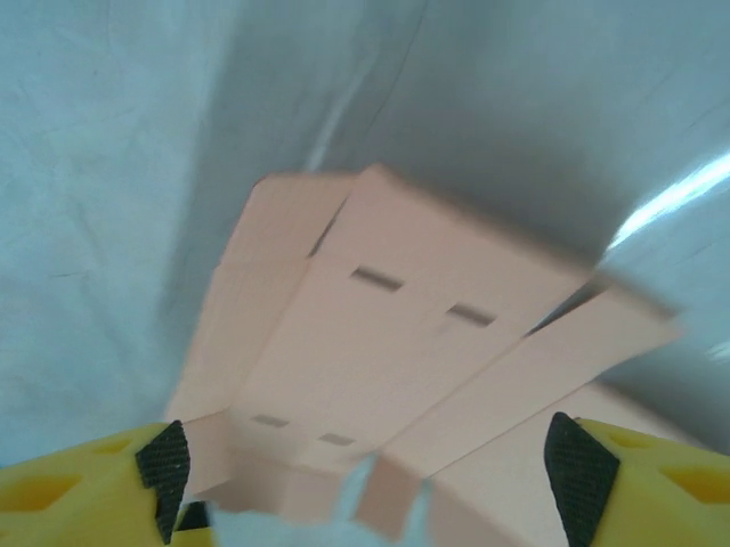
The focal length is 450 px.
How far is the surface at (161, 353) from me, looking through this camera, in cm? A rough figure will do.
Close to 30 cm.
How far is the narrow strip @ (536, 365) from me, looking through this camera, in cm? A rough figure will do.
Close to 21 cm.
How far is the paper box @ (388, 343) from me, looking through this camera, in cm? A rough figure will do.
Close to 23 cm.
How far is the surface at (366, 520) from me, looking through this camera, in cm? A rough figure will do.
Close to 28 cm.
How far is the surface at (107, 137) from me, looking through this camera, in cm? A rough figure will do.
Close to 20 cm.
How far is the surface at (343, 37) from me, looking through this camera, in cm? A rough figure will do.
Close to 15 cm.
